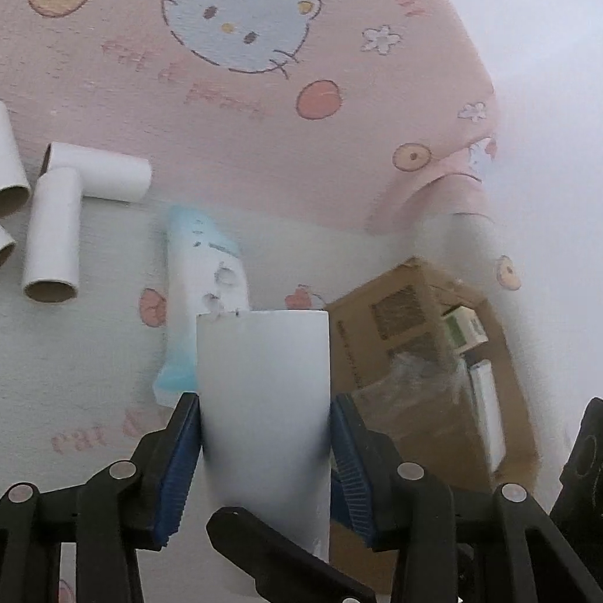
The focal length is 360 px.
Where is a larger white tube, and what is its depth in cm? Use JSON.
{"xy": [264, 366], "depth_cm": 9.7}
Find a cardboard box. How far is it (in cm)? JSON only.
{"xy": [394, 313], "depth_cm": 23.2}
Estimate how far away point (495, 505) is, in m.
0.06
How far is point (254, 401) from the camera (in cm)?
9.7
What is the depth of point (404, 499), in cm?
6.9
